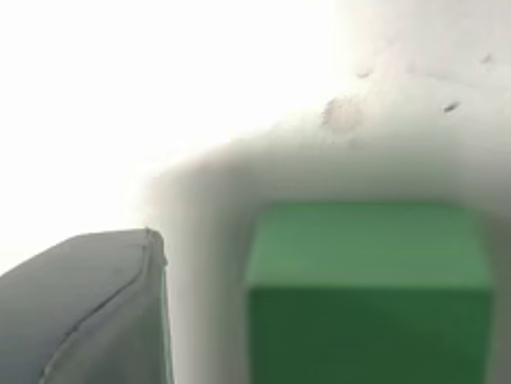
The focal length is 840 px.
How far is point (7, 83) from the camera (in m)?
0.174
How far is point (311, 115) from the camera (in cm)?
16.5
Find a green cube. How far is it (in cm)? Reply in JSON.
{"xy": [367, 337], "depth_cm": 14.3}
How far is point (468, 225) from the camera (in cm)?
15.8
